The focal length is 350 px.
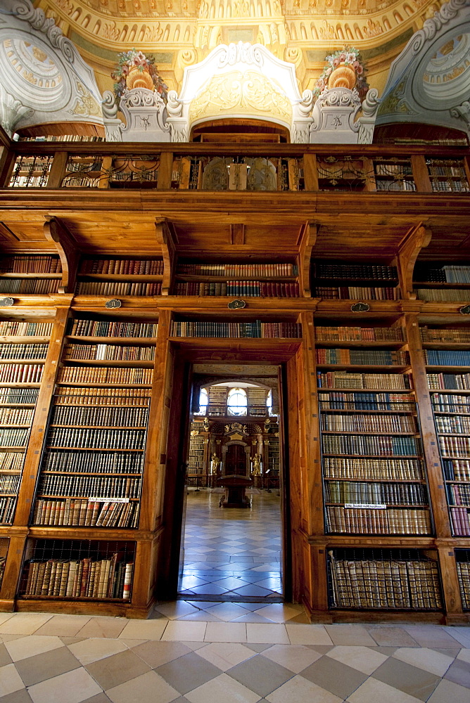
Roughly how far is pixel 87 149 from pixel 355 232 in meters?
2.93

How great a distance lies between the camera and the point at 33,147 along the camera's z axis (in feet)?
12.1

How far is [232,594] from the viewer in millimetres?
3252

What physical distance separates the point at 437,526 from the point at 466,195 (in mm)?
3010

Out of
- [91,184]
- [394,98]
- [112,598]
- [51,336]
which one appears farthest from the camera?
[394,98]

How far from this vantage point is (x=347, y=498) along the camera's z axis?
300cm

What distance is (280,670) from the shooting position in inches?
81.7

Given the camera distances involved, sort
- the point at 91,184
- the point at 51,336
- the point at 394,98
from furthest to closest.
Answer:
the point at 394,98
the point at 91,184
the point at 51,336

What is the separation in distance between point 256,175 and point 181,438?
12.4 ft

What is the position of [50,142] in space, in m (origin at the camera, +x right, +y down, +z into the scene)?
(-1.91, -2.17, 3.59)

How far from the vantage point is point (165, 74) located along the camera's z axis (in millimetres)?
4879

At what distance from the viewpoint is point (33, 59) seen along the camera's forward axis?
467 centimetres

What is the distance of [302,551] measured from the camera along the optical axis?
315 cm

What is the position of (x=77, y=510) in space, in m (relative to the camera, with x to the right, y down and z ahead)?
(-1.36, 1.37, 2.99)

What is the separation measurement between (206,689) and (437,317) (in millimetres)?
3525

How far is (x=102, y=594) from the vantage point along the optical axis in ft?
9.25

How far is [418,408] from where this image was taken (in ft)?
10.4

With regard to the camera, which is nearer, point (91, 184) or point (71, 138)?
point (91, 184)

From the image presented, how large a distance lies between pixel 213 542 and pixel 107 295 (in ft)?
13.0

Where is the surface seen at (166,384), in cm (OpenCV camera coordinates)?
(-66, 32, 334)

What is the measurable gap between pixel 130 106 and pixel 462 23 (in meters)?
4.38

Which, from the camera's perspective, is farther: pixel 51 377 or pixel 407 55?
pixel 407 55

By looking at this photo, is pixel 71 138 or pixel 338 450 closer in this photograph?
pixel 338 450
